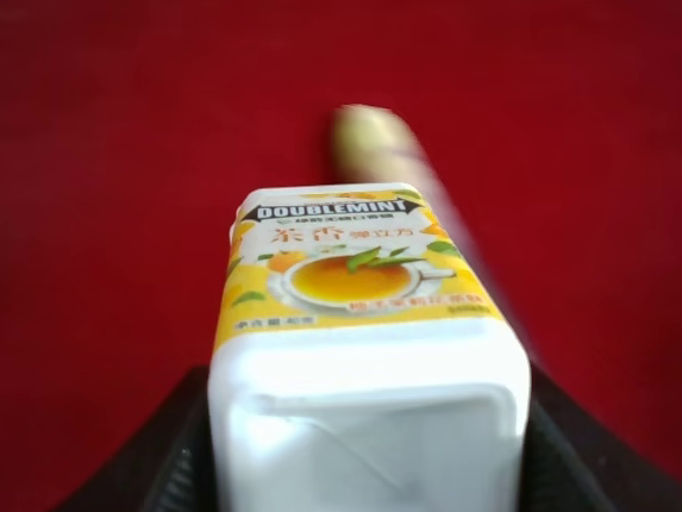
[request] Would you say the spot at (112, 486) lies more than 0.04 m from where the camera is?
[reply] Yep
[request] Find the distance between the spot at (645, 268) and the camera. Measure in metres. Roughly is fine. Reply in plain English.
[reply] From the lens, the spot at (645, 268) is about 0.39 m away.
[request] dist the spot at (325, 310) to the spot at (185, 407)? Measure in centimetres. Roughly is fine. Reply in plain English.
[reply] In the real scene, the spot at (325, 310) and the spot at (185, 407) are separated by 2 cm, point to point.
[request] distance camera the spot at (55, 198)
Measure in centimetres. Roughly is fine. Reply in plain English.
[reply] Relative to the camera, the spot at (55, 198) sits at a depth of 26 cm.
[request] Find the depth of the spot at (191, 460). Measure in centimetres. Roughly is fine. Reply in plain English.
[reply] Measured from the camera, the spot at (191, 460) is 9 cm away.
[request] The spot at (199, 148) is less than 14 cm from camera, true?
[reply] Nope
